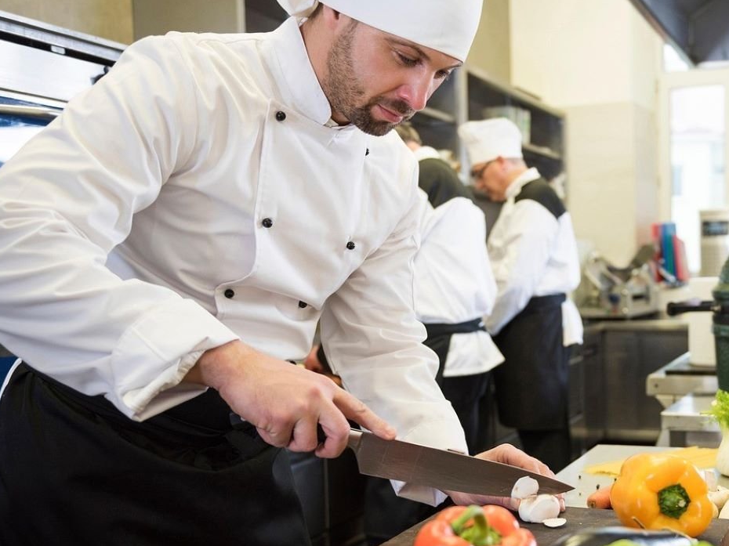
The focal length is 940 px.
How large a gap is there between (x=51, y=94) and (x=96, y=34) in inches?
38.7

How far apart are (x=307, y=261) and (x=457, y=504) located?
1.47 feet

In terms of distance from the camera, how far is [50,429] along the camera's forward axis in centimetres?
133

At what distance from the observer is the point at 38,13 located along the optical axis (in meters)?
3.01

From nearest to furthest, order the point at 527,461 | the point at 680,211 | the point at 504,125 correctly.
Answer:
1. the point at 527,461
2. the point at 504,125
3. the point at 680,211

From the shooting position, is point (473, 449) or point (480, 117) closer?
point (473, 449)

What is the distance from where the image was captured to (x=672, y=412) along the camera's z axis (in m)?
2.13

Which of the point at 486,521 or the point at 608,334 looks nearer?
the point at 486,521

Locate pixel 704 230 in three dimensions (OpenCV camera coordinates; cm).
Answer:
(234, -29, 637)

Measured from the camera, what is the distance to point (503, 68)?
6.71 metres

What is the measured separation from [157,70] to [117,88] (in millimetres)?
84

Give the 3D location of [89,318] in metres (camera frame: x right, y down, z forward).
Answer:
(-0.31, 0.05, 1.08)

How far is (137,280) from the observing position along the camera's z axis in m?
1.10

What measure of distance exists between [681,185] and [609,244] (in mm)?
1000

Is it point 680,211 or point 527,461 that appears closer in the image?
point 527,461

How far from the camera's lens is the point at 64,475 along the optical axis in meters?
1.31

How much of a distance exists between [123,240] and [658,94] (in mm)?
6620

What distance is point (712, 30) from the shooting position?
8.61 feet

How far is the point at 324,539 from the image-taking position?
3.41m

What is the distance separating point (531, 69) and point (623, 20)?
0.73 m

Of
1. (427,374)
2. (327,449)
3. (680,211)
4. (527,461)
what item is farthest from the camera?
(680,211)

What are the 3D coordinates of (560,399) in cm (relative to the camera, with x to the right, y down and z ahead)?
(92, 59, 436)

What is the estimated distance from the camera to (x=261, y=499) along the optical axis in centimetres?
141
